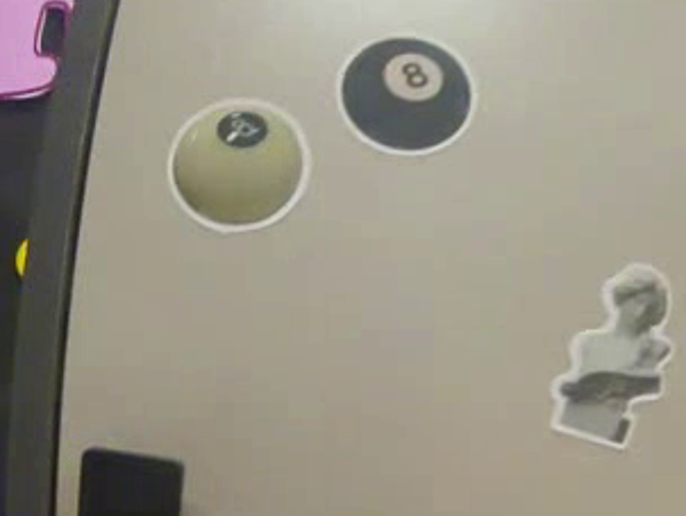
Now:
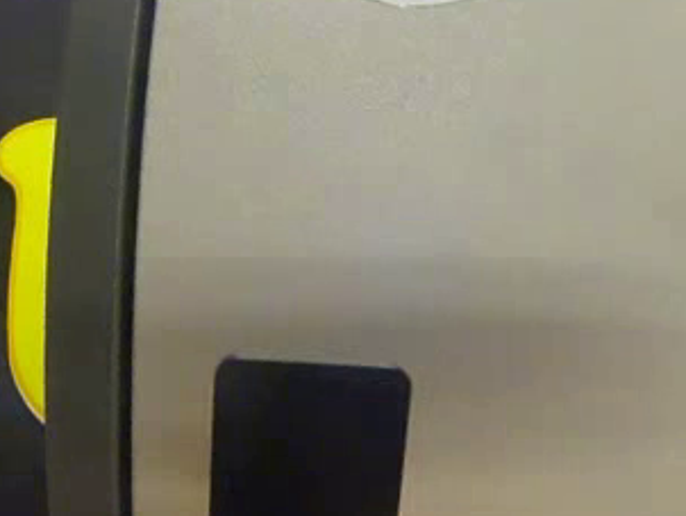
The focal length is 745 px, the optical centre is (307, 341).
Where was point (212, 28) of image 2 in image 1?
[107, 246]
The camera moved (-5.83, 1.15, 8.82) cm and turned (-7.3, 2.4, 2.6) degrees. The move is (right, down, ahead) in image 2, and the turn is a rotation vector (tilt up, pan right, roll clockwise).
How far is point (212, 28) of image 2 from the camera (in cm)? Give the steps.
Same point in image 1: (107, 246)
Lens distortion: too large to triangulate
Depth by eye: about 14.1 cm
